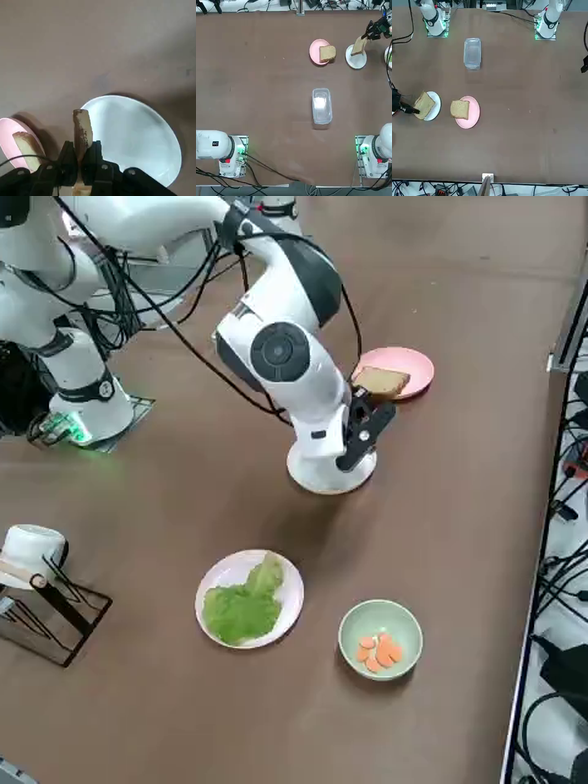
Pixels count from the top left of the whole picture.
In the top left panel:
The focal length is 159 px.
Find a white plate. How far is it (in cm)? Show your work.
Position in the image: (140, 139)
Edges: (84, 104), (179, 169)
Span in the image = sqrt((179 - 84)^2 + (169 - 104)^2) = 115 px
True span ≈ 17.5 cm
Distance from the camera = focal length * true span / span in the image = 159 * 17.5 / 115 = 24.2 cm
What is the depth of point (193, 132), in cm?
21.6
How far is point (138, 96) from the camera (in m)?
0.239
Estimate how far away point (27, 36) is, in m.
0.315
